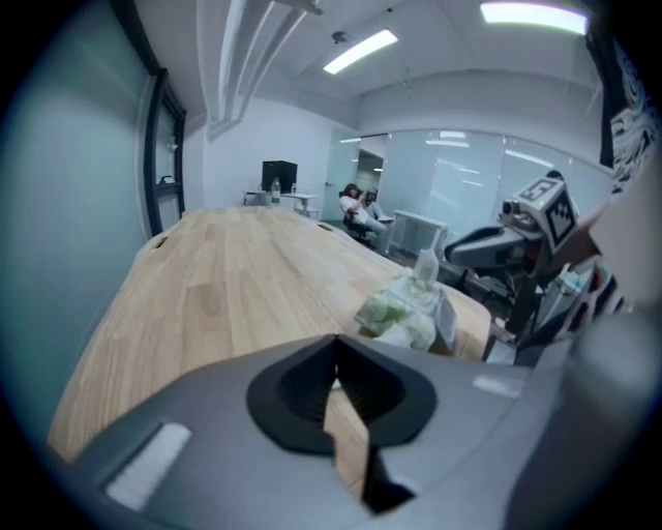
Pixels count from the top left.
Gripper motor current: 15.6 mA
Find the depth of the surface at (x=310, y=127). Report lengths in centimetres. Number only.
271
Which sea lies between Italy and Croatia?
The Adriatic Sea
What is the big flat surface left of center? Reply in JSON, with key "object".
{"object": "wooden table"}
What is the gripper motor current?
The gripper motor current is 15.6 mA.
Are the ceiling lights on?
Yes, the long ceiling lights are glowing bright white.
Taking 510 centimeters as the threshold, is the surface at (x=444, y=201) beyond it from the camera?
Nope
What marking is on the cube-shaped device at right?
It has a black-and-white square marker pattern on it.
